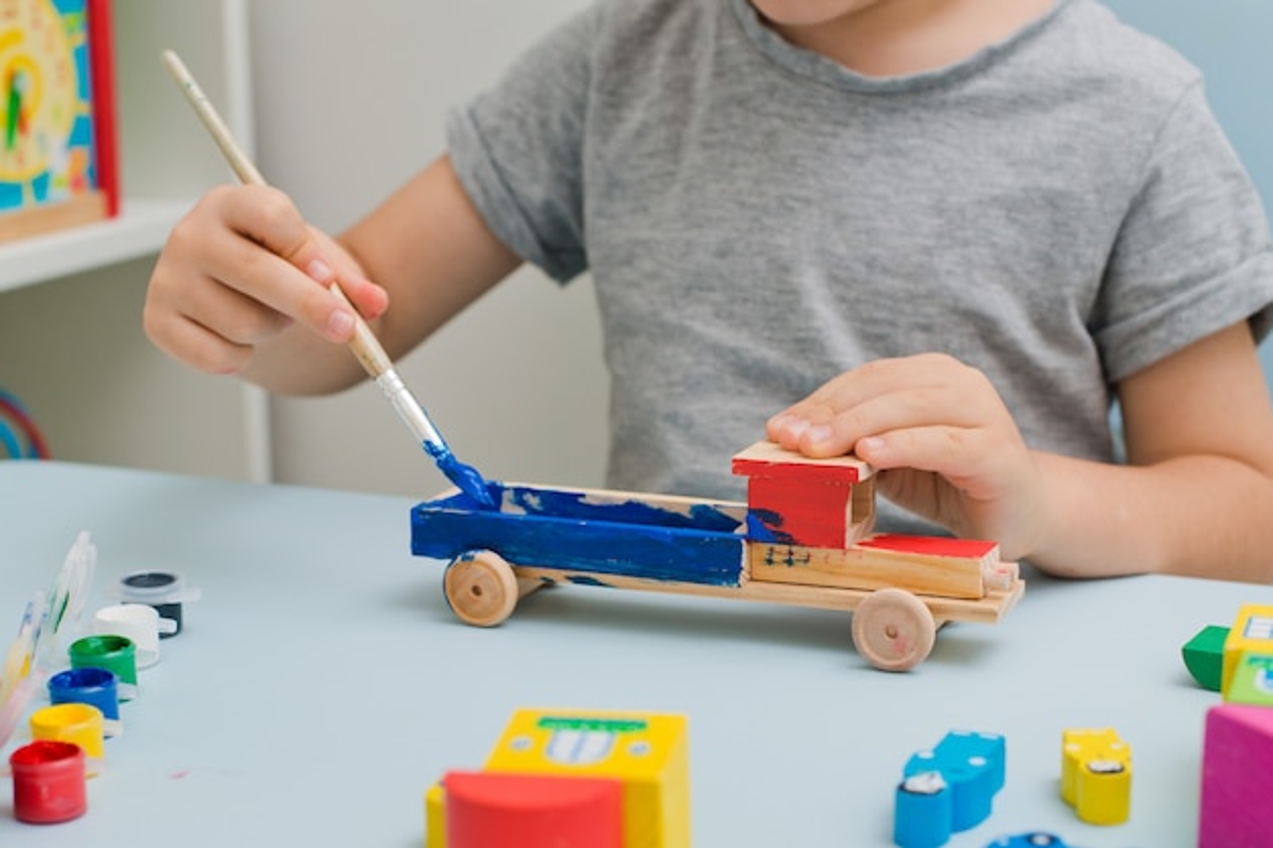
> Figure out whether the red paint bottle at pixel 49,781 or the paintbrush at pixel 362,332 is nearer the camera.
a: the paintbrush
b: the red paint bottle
b
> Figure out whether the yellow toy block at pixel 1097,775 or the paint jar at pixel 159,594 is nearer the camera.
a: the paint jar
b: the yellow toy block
b
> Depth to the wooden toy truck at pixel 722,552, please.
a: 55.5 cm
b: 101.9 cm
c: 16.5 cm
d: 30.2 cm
b
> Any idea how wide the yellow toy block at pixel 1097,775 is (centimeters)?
2.1 cm
